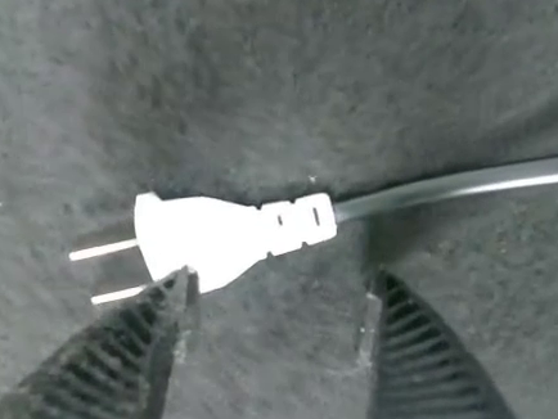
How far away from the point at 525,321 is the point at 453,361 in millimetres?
42

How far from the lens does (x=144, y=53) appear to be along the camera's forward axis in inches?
3.85

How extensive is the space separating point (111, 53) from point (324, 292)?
65mm

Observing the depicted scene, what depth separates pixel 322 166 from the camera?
0.110m

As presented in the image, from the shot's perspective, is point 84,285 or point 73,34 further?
point 84,285

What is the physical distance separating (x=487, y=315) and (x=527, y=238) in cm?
2.0

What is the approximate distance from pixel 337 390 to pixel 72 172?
8.0 centimetres

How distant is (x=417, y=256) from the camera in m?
0.122

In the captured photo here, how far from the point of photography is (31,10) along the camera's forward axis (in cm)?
9.3

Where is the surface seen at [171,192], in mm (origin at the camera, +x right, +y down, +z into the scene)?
(-21, -3, 112)

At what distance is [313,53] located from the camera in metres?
0.099

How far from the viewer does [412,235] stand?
0.119 meters

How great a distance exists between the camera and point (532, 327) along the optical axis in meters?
0.133

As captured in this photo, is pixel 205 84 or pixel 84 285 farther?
pixel 84 285

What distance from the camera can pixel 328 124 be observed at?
0.347 feet

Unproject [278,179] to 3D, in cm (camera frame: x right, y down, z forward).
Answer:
(0.0, -0.6, 11.1)

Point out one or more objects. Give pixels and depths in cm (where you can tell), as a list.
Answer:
- black cord (499,187)
- white two-prong plug (215,242): 11.8 cm
